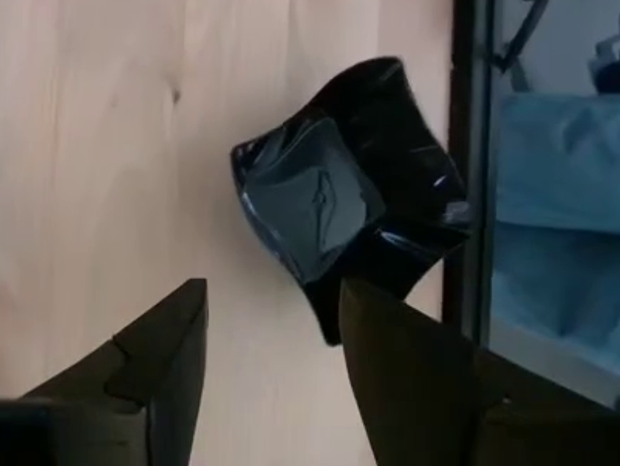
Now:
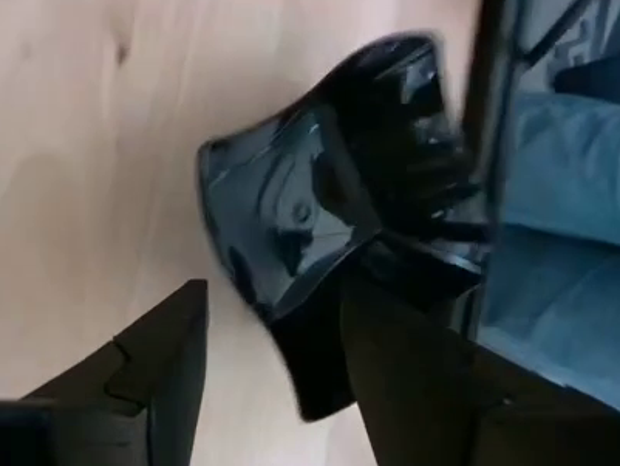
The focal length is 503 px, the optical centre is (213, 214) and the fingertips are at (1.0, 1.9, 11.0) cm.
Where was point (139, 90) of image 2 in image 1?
[190, 120]
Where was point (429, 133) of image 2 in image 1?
[412, 135]
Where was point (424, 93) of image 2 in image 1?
[402, 103]
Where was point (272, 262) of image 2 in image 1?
[300, 238]
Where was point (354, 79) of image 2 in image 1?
[344, 96]
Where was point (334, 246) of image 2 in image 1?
[350, 224]
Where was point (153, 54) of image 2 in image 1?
[197, 94]
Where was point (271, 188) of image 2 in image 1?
[290, 180]
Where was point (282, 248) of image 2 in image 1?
[306, 227]
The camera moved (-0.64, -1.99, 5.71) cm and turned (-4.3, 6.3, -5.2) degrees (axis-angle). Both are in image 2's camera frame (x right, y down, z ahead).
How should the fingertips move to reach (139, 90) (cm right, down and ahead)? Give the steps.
In image 1: (190, 120)
Lens distortion: small
Without the rotation = (190, 120) rotated by (4.3, -6.3, 5.2) degrees = (144, 75)
Shift in y = 75 - 90 = -15 px
Pixels from centre = 75 - 214 = -139 px
Depth = (focal length * move down - pixels from centre * move ahead) / shift = (503 * (-1.99) - (-139) * 5.71) / (-15) = (-1000.97 - (-793.69)) / (-15) = -207.28 / (-15) = 13.8 cm
Right of the camera = (x - centre x) * depth / focal length = (139 - 213) * 13.8 / 503 = -2.0 cm
Down from the camera = (y - centre y) * depth / focal length = (90 - 214) * 13.8 / 503 = -3.4 cm
From the fingertips = (right, down, depth) - fingertips = (-2.0, -3.4, 13.8) - (1.0, 1.9, 11.0) = (-3.0, -5.3, 2.8) cm
Between the fingers? no
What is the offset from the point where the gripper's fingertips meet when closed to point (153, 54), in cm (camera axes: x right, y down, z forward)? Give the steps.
In image 1: (197, 94)
Lens distortion: small
Without the rotation = (197, 94) rotated by (4.3, -6.3, 5.2) degrees = (153, 49)
Shift in y = 49 - 54 = -5 px, too small to triangulate
Depth ≈ 14.7 cm
Right of the camera = (x - centre x) * depth / focal length = (153 - 213) * 14.7 / 503 = -1.8 cm
Down from the camera = (y - centre y) * depth / focal length = (54 - 214) * 14.7 / 503 = -4.7 cm
From the fingertips = (right, down, depth) - fingertips = (-1.8, -4.7, 14.7) - (1.0, 1.9, 11.0) = (-2.8, -6.6, 3.7) cm
Between the fingers? no
